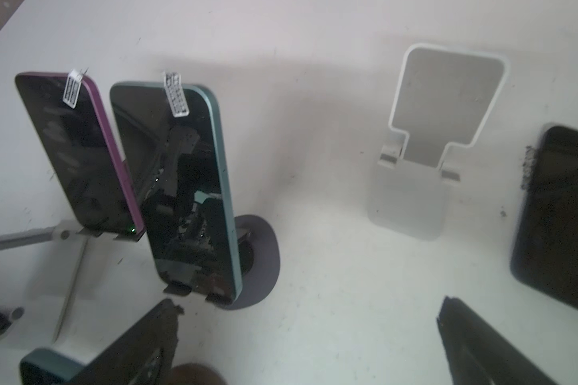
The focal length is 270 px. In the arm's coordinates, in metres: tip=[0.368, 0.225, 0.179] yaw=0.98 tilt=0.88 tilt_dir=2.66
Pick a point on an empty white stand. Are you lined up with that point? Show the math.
Empty white stand: at (442, 110)
Going straight down, the gripper lands at: (336, 296)
Error right in the image ≈ 0.087 m
Error up in the image ≈ 0.120 m
Image right, in the arm's axes = (cos(yaw), sin(yaw)) = (cos(0.98), sin(0.98)) = (0.557, 0.830)
Image up, in the arm's axes = (-sin(yaw), cos(yaw)) = (-0.830, 0.557)
Move = error right × image right + error up × image up = 0.087 × (0.557, 0.830) + 0.120 × (-0.830, 0.557) = (-0.051, 0.139) m
Target = tip + move = (0.368, 0.225) + (-0.051, 0.139) = (0.317, 0.364) m
Length of the move = √((-0.051)² + 0.139²) = 0.148 m
Lined up (within 0.02 m)? 0.148 ≥ 0.02, so no
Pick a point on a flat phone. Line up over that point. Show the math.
Flat phone: at (577, 221)
Going straight down, the gripper lands at: (336, 296)
Error right in the image ≈ 0.212 m
Error up in the image ≈ 0.058 m
Image right, in the arm's axes = (cos(yaw), sin(yaw)) = (cos(0.98), sin(0.98)) = (0.557, 0.830)
Image up, in the arm's axes = (-sin(yaw), cos(yaw)) = (-0.830, 0.557)
Move = error right × image right + error up × image up = 0.212 × (0.557, 0.830) + 0.058 × (-0.830, 0.557) = (0.070, 0.208) m
Target = tip + move = (0.368, 0.225) + (0.070, 0.208) = (0.438, 0.433) m
Length of the move = √(0.070² + 0.208²) = 0.219 m
Lined up to begin with (within 0.02 m)? 0.219 ≥ 0.02, so no
